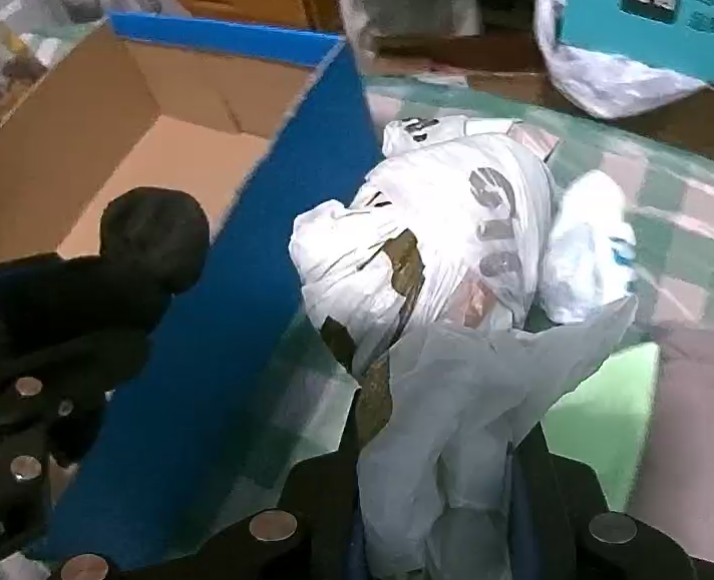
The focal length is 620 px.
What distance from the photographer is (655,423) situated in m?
0.262

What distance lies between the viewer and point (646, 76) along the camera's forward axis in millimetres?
477

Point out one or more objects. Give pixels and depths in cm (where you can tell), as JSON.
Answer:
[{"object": "box", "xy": [186, 147], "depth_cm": 47.3}, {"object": "crumpled white patterned cloth", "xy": [438, 257]}]

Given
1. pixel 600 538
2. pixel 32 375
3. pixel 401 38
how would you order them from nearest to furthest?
pixel 600 538 < pixel 32 375 < pixel 401 38

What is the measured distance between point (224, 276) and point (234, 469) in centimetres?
11.1

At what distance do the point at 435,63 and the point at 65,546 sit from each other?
0.772 meters

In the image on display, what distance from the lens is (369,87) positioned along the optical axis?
0.445 m

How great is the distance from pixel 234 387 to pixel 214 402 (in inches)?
0.69

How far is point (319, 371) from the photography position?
13.50 inches

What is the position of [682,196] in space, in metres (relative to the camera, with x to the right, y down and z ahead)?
(0.206, -0.059, 0.352)

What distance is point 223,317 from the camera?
299mm

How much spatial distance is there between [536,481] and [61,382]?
12.2cm

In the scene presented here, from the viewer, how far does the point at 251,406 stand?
1.131 feet

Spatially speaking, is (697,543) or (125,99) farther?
(125,99)

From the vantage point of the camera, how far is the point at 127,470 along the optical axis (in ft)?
0.859

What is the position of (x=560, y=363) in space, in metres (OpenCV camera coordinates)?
(0.036, 0.013, 0.106)

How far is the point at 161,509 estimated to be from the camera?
0.977ft

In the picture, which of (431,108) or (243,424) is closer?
(243,424)
